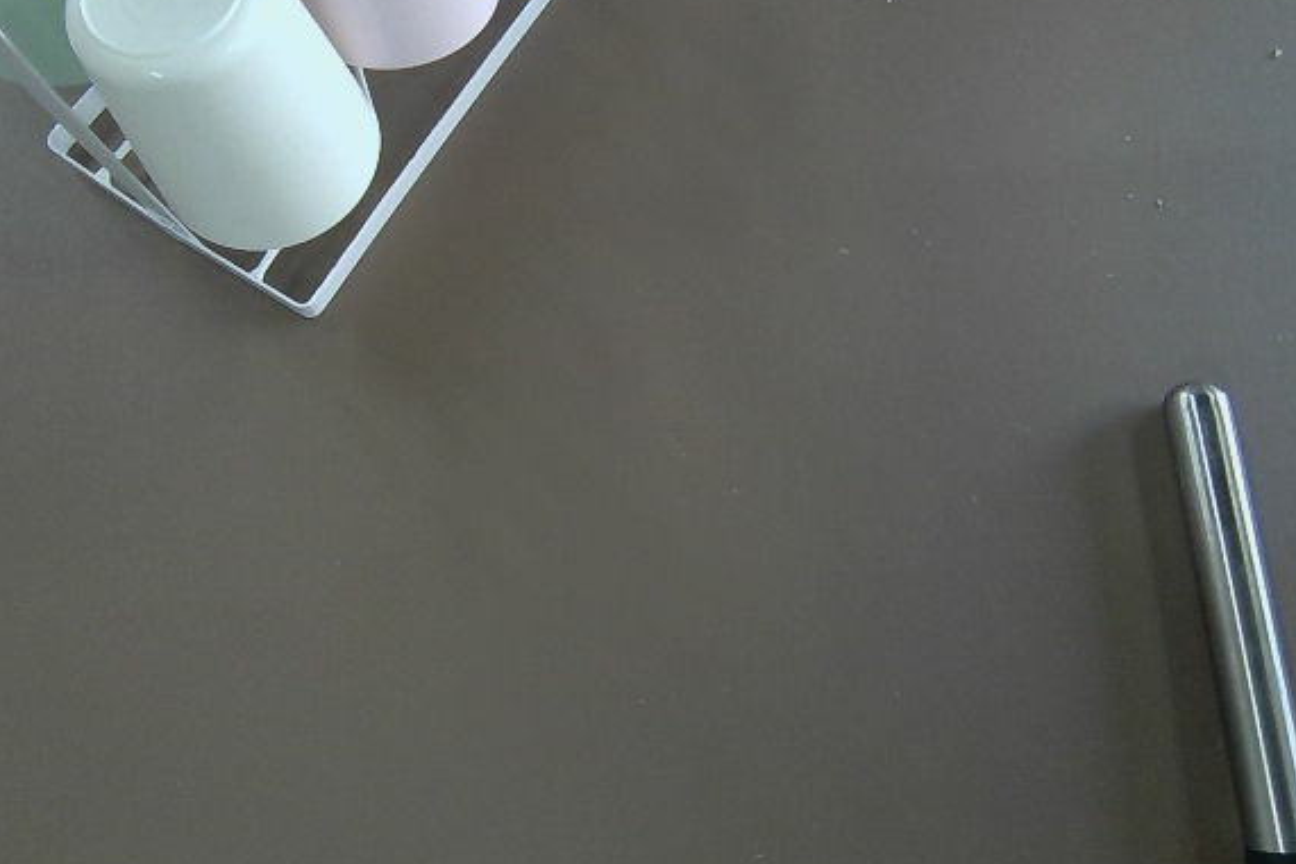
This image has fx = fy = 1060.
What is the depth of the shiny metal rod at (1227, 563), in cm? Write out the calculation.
Real span ≈ 17.2 cm
Opposite edges: (1193, 387), (1285, 854)
Apparent span = √((1285 − 1193)² + (854 − 387)²) = 476 px
Distance from the camera = focal length × real span ÷ apparent span = 1060 × 17.2 ÷ 476 = 38.3 cm
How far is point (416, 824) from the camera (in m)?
0.383
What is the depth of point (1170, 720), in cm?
40.0
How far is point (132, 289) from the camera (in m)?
0.430
